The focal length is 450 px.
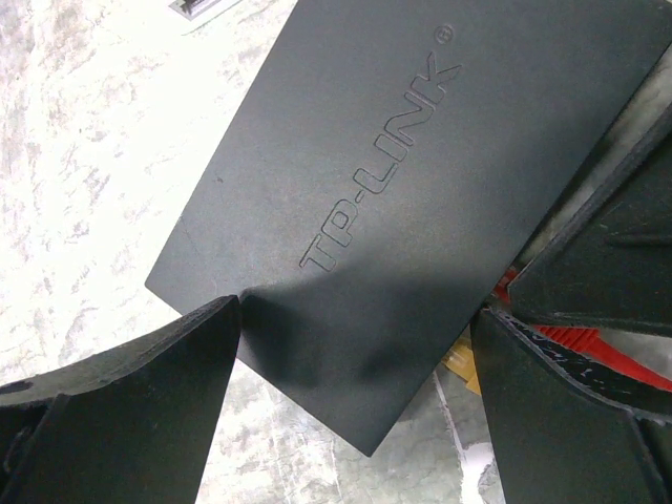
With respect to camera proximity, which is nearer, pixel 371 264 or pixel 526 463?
pixel 526 463

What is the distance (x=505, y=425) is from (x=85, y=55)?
0.211 metres

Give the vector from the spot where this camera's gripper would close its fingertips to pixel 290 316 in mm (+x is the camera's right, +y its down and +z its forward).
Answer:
(-21, 3, 1)

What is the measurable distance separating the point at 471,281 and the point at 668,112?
6.4 cm

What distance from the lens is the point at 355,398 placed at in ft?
0.470

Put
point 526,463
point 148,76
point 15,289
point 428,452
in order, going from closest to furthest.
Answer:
point 526,463, point 428,452, point 148,76, point 15,289

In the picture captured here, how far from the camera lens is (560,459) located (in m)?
0.076

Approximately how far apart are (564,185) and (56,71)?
0.207 metres

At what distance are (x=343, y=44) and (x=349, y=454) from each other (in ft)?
0.483

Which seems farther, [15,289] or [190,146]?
[15,289]

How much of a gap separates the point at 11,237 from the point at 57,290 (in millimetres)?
33

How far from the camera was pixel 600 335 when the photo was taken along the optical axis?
5.72 inches

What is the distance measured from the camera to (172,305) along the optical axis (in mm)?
163

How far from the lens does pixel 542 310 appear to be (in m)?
0.126

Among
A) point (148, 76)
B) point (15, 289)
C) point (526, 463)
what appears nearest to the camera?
point (526, 463)

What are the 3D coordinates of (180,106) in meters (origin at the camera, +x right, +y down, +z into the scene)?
(-0.061, -0.058, 0.185)

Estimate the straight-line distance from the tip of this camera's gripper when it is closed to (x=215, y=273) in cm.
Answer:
4.8

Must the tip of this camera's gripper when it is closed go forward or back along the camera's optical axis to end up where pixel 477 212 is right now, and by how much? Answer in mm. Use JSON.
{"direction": "back", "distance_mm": 19}

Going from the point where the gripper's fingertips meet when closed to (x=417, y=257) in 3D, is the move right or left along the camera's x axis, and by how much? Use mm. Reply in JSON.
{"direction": "right", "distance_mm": 19}

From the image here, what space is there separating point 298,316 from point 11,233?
6.03 inches

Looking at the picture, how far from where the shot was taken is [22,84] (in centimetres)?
20.7

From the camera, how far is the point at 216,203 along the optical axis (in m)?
0.154

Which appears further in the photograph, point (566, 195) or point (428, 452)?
point (428, 452)

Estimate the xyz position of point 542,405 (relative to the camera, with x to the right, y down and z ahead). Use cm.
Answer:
(4.1, 3.0, 8.5)

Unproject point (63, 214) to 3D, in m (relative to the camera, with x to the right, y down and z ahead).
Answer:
(-0.118, -0.016, 0.206)

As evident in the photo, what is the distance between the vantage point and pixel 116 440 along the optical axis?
3.24 inches

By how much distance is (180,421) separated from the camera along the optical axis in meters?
0.107
